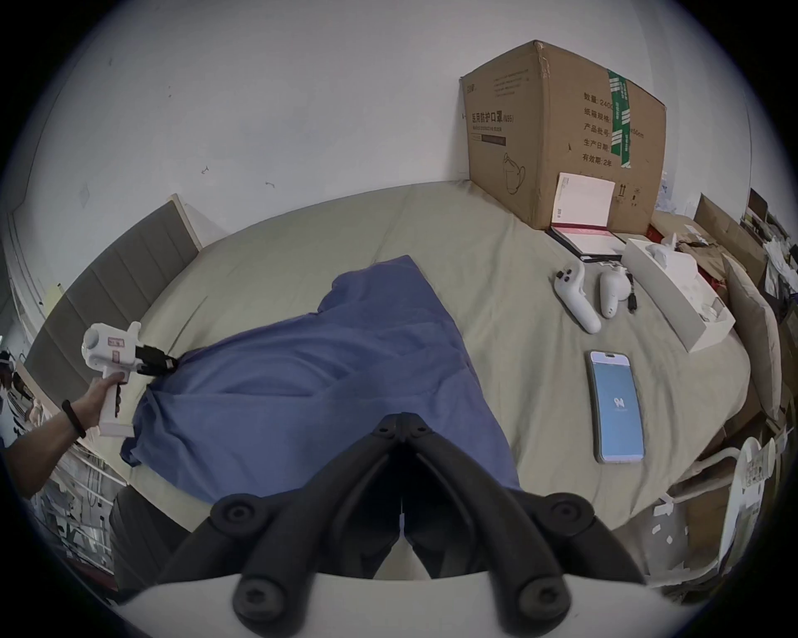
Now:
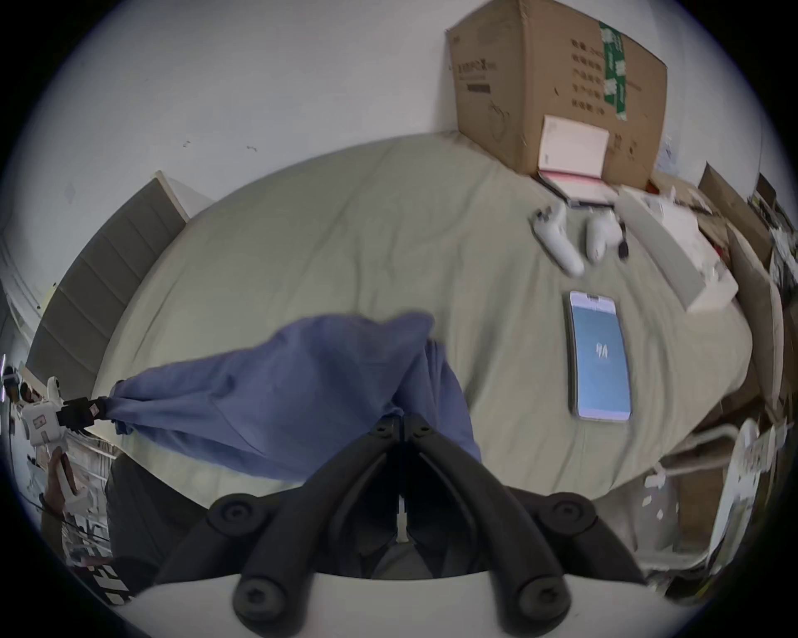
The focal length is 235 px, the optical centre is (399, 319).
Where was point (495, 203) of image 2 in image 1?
[517, 261]
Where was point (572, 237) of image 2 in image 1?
[589, 294]
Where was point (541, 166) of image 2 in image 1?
[554, 220]
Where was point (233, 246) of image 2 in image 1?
[253, 285]
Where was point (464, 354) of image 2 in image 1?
[507, 413]
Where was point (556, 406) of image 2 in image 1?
[584, 453]
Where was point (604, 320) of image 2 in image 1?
[620, 373]
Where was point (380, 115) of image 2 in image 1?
[397, 161]
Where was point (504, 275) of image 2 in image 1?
[534, 337]
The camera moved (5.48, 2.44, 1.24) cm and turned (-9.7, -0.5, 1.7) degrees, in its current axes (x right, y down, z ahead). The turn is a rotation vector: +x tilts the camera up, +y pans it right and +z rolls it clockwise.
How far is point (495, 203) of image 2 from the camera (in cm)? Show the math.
Match in image 1: (517, 261)
Lens distortion: too large to triangulate
Estimated depth ~ 37.3 cm
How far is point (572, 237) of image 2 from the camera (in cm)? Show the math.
Match in image 1: (589, 294)
Lens distortion: too large to triangulate
Estimated depth ~ 30.1 cm
